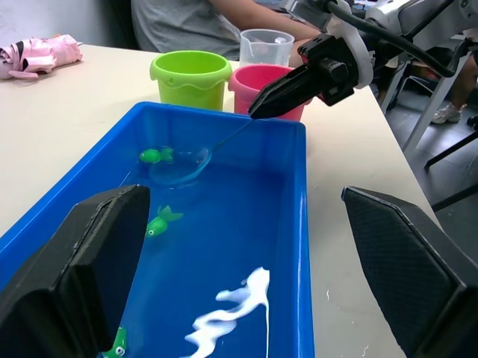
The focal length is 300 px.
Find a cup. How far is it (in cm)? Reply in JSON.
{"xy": [263, 46], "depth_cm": 52.8}
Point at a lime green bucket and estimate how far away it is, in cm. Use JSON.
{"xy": [191, 77], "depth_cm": 39.5}
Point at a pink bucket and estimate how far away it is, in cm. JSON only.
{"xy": [256, 74], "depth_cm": 45.4}
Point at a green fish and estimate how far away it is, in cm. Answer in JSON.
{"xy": [158, 225], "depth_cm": 27.0}
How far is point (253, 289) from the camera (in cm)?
23.3
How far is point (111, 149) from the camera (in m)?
0.289
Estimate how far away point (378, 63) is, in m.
0.276
